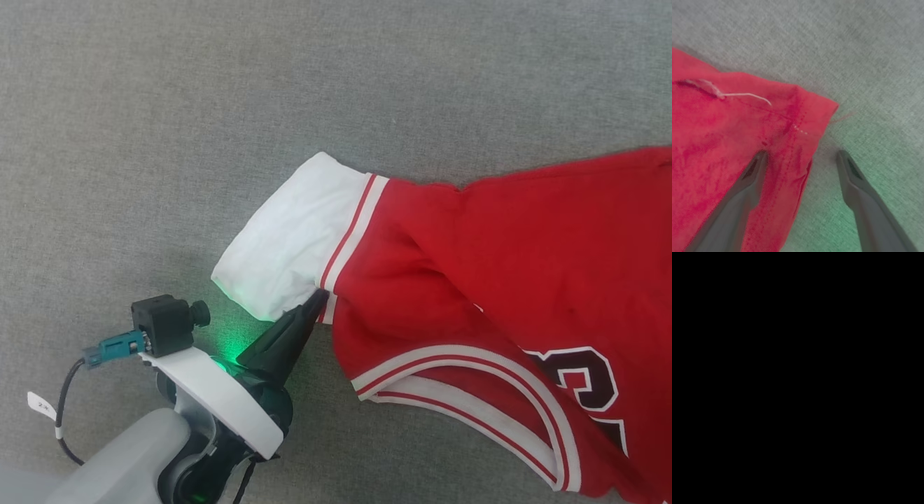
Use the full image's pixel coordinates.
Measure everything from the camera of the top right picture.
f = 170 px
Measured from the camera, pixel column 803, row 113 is 99 millimetres away.
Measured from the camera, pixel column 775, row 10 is 102 millimetres away.
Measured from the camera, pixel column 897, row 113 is 115 millimetres away.
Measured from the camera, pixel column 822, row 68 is 107 millimetres away.
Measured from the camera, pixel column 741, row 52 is 100 millimetres away.
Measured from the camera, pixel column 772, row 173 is 99 millimetres away.
